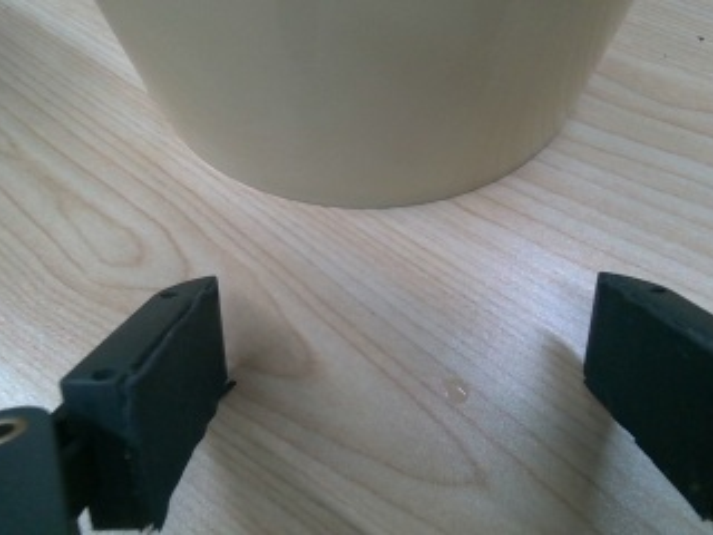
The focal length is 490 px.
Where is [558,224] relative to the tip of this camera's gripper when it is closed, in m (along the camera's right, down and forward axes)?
(0.040, -0.017, 0.008)

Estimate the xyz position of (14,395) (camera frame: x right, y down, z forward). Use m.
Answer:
(-0.071, 0.027, 0.102)

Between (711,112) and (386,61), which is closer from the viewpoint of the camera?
(386,61)

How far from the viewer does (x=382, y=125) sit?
9.7 cm

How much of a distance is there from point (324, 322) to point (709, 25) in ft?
0.53

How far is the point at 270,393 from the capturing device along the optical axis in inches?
3.97

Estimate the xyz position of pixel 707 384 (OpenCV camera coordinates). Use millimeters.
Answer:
(46, 15, 62)

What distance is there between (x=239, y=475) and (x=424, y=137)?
0.253 feet

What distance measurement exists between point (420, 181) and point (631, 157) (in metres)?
0.06

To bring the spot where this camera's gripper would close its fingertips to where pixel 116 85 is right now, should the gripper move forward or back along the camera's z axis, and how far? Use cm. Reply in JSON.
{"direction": "forward", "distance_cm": 3.4}

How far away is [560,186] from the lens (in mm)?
126

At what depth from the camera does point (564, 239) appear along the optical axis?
0.12 meters

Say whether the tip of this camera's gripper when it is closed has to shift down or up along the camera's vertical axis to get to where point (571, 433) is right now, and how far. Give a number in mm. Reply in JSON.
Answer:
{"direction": "down", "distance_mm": 27}

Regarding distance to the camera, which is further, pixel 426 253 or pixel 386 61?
pixel 426 253

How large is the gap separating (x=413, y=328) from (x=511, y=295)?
24mm

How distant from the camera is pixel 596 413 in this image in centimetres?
9.7

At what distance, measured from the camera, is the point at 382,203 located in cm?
12.1

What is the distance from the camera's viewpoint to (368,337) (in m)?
0.11

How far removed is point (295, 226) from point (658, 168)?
0.322 ft

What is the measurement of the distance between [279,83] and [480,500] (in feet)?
0.28

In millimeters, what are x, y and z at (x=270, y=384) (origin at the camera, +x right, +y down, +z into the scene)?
(-18, 24, 102)

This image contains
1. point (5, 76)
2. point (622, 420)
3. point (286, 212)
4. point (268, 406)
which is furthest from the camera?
point (5, 76)

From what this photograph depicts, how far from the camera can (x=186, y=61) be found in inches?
3.74

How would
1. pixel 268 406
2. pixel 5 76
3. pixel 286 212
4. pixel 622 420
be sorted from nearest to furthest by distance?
pixel 622 420, pixel 268 406, pixel 286 212, pixel 5 76

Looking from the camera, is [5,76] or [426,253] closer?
[426,253]

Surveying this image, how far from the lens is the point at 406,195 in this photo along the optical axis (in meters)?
0.12

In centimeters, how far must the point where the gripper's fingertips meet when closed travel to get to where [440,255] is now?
1.4
